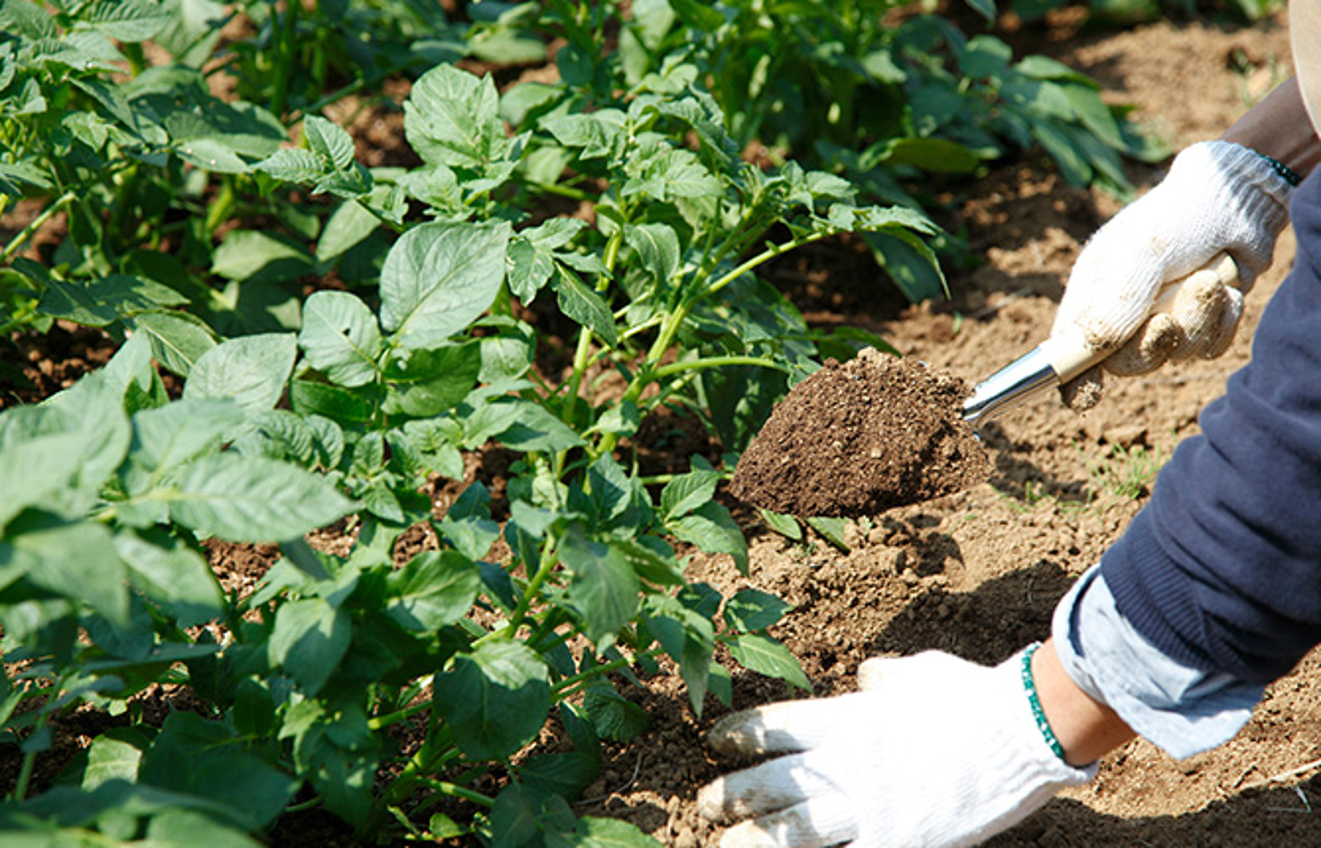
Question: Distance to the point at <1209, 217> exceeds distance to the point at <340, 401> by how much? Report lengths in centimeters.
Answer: 16.1 cm.

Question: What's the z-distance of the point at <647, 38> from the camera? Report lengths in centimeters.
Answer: 104.0 cm.

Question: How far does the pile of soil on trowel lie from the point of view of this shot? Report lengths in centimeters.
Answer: 81.0 cm.

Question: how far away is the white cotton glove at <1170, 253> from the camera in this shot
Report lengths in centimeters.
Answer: 85.8 cm.

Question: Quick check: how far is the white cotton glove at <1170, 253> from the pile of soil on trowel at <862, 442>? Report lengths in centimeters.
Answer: 20.0 cm.

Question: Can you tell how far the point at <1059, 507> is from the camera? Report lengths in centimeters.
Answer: 95.7 cm.

